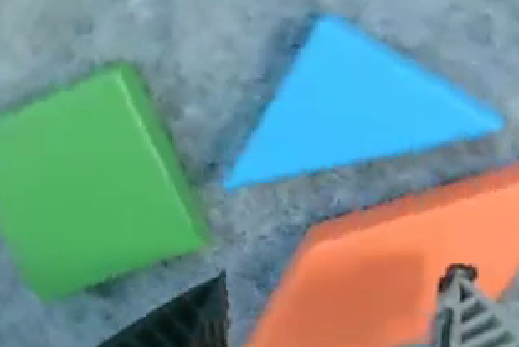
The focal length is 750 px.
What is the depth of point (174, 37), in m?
0.133
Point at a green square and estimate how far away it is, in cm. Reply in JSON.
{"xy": [82, 178], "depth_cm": 13.5}
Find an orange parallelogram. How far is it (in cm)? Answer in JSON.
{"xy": [404, 267], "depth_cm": 13.6}
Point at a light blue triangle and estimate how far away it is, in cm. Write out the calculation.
Location: (357, 104)
Endpoints: (335, 17), (365, 160)
Size in pixels = sqrt((365 - 335)**2 + (160 - 17)**2) = 146 px
Real size ~ 2.4 cm
Depth = focal length * real size / size in pixels = 750 * 2.4 / 146 = 12.3 cm
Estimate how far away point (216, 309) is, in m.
0.119
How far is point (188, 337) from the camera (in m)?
0.112
